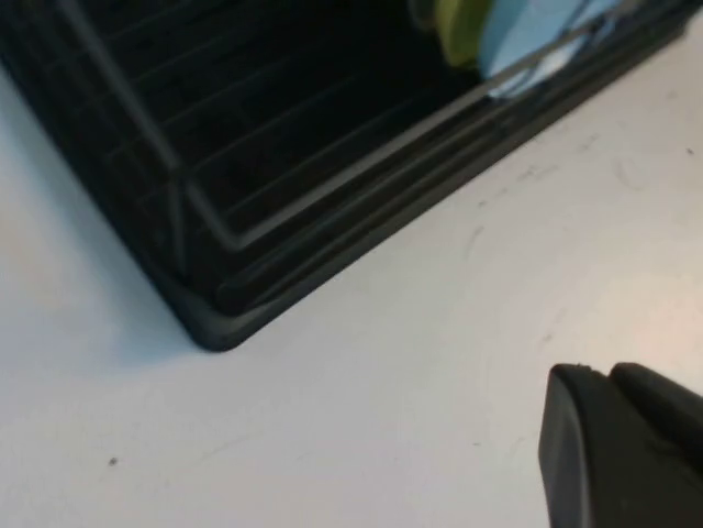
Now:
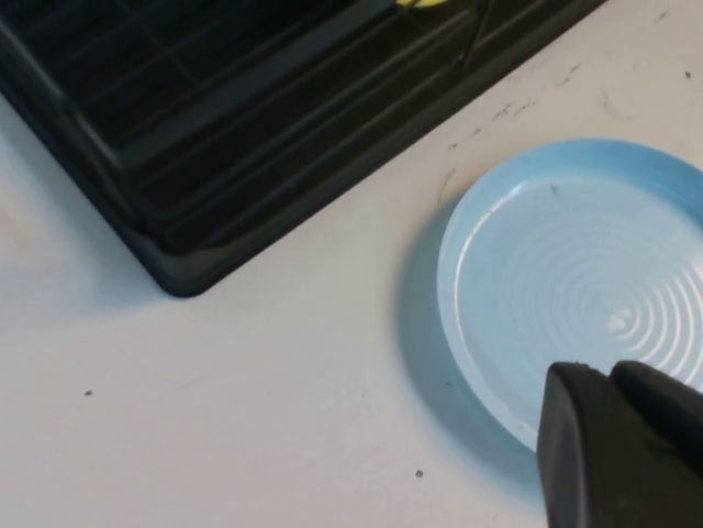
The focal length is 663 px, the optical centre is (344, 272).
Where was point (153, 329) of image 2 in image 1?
[183, 384]
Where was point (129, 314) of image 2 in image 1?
[157, 367]
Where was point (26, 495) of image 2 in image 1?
out of view
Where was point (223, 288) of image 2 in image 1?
[256, 342]
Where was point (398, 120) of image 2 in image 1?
[437, 179]
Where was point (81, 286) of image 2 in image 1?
[105, 334]
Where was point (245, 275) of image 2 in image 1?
[279, 329]
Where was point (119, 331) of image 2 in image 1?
[147, 386]
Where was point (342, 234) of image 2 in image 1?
[375, 290]
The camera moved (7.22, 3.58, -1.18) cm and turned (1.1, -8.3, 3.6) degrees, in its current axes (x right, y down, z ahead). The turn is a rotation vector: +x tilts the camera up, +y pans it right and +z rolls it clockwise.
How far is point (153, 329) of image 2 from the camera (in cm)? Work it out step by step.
Same point in image 1: (183, 384)
Lens distortion: small
Corrected for the turn = (183, 384) rotated by (-1.1, 8.3, -3.6) degrees = (289, 401)
Disparity in x = 289 - 153 = 136 px
Pixels from centre = 289 - 344 = -55 px
Depth = (focal length · move right - pixels from centre · move ahead) / disparity = (663 · 7.22 - (-55) · (-1.18)) / 136 = (4786.86 - 64.9) / 136 = 4721.96 / 136 = 34.7 cm
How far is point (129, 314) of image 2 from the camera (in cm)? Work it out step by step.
Same point in image 1: (157, 367)
Lens distortion: small
Corrected for the turn = (157, 367) rotated by (-1.1, 8.3, -3.6) degrees = (263, 385)
Disparity in x = 263 - 129 = 134 px
Pixels from centre = 263 - 344 = -81 px
Depth = (focal length · move right - pixels from centre · move ahead) / disparity = (663 · 7.22 - (-81) · (-1.18)) / 134 = (4786.86 - 95.58) / 134 = 4691.28 / 134 = 35.0 cm
